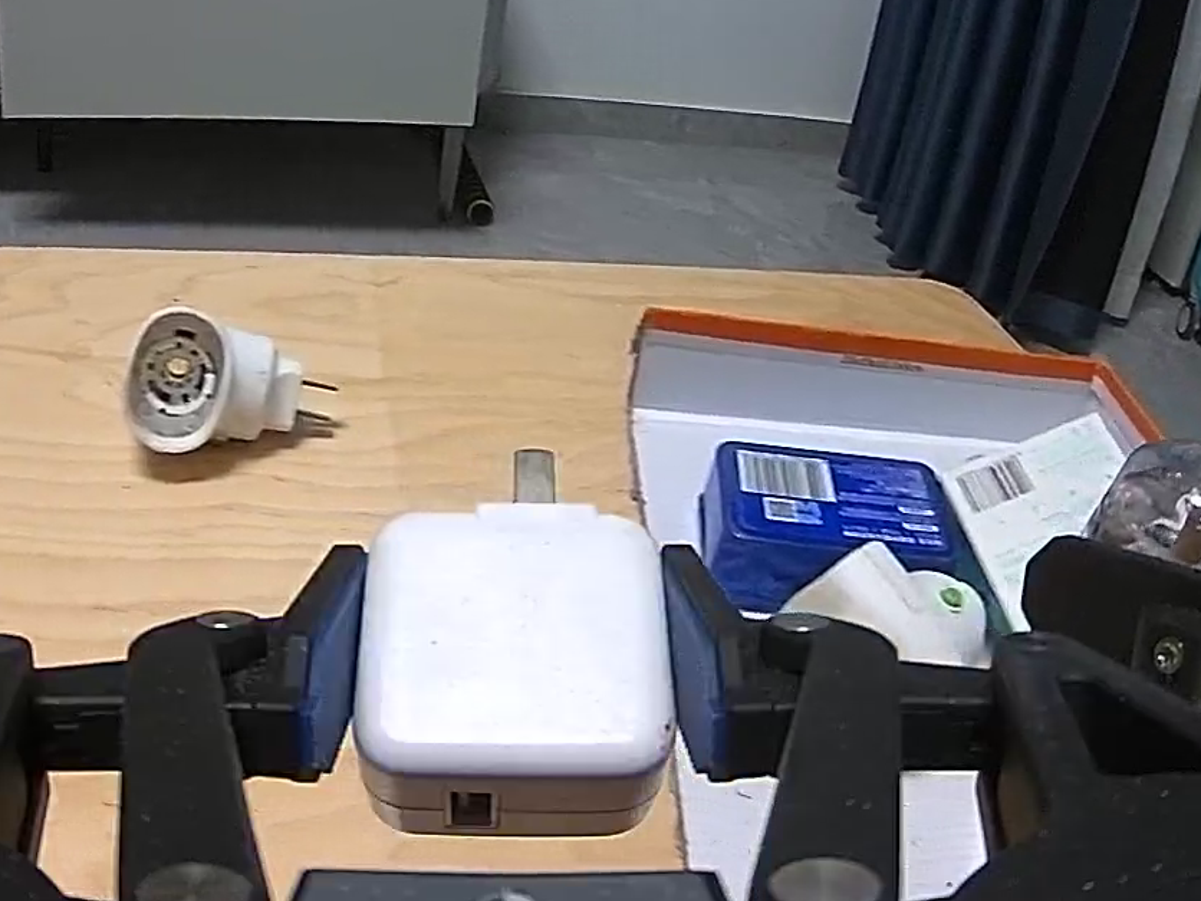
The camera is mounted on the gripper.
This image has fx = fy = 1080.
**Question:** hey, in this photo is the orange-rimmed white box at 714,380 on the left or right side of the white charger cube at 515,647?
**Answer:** right

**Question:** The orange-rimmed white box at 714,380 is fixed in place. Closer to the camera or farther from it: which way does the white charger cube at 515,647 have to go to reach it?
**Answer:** farther

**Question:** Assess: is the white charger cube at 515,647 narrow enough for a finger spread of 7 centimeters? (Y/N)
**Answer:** Y.

